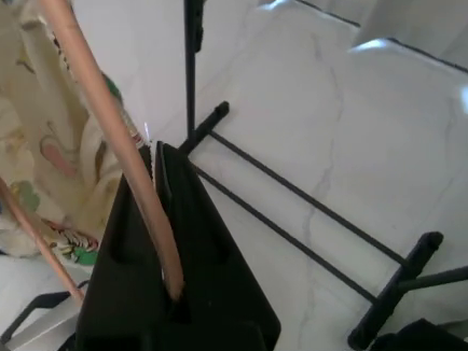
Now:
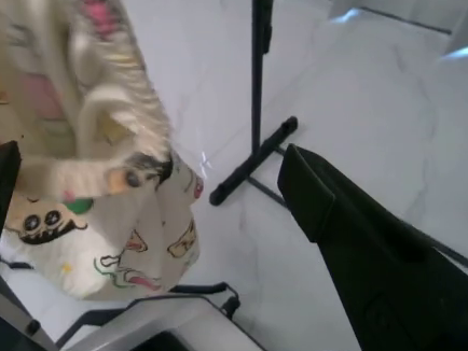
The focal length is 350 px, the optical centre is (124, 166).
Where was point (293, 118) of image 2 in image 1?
[225, 103]
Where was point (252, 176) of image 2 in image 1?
[189, 157]
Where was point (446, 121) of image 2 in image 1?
[350, 107]
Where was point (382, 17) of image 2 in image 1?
[304, 7]
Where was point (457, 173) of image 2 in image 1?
[355, 154]
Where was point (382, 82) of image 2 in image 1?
[301, 69]
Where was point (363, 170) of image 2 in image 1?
[283, 152]
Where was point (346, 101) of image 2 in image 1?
[271, 87]
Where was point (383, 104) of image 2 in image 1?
[301, 91]
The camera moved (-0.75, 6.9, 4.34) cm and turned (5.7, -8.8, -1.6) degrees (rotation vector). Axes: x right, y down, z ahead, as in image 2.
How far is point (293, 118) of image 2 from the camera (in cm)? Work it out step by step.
In image 1: (225, 103)
Lens distortion: small
With the camera's turn undone = (225, 103) rotated by (-5.7, 8.8, 1.6) degrees = (286, 140)
Parallax in y = 140 - 118 = 22 px
Pixels from centre = 140 - 166 = -26 px
Depth = (focal length * move down - pixels from centre * move ahead) / parallax = (350 * 6.9 - (-26) * 4.34) / 22 = (2415 - (-112.84)) / 22 = 2527.84 / 22 = 114.9 cm
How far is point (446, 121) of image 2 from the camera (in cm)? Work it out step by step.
In image 1: (350, 107)
Lens distortion: too large to triangulate
Depth: about 103.2 cm
